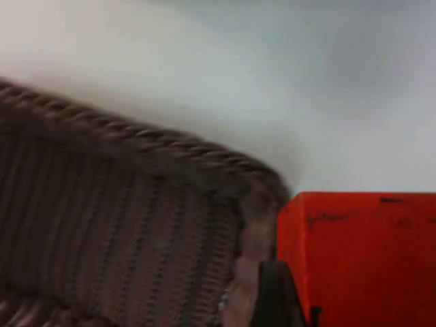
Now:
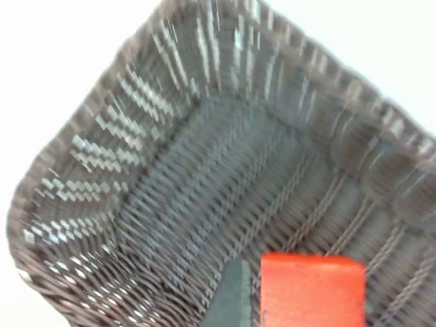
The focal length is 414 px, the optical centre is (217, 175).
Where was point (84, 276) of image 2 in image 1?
out of view
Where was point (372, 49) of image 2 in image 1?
[102, 59]
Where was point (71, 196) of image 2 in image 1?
out of view
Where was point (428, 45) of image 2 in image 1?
[139, 42]
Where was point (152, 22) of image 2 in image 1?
out of view
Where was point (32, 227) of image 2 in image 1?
out of view
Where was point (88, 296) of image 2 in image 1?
out of view
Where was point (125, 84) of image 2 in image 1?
out of view
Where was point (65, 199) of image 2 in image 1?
out of view
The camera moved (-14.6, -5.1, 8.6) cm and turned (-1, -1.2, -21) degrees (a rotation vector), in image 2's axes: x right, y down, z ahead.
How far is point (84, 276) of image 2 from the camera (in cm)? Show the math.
Same point in image 1: out of view, so can't triangulate
Depth ~ 24.4 cm
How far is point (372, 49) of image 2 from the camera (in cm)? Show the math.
Same point in image 1: (102, 59)
Lens distortion: small
With the camera's turn undone = (102, 59) rotated by (1, 1.2, 21) degrees = (161, 20)
Disparity in x = 161 - 372 = -211 px
Pixels from centre = 161 - 217 = -56 px
Depth = (focal length * move right - pixels from centre * move ahead) / disparity = (414 * (-14.6) - (-56) * 8.6) / (-211) = (-6044.4 - (-481.6)) / (-211) = -5562.8 / (-211) = 26.4 cm
